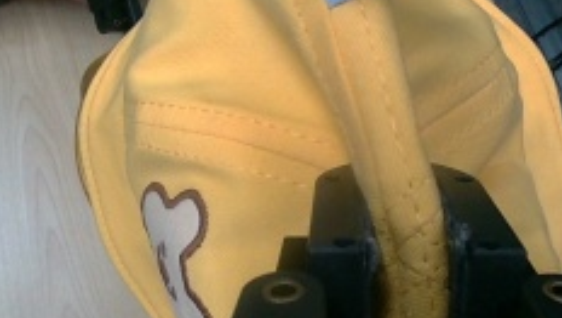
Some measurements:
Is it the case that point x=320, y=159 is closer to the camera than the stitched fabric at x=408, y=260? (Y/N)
N
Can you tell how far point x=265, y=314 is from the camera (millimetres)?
~67 millimetres
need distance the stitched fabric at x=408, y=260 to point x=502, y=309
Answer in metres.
~0.016 metres
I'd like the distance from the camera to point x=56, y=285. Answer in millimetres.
~402 millimetres
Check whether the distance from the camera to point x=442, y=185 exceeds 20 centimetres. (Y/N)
N
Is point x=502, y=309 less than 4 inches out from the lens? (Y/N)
Y
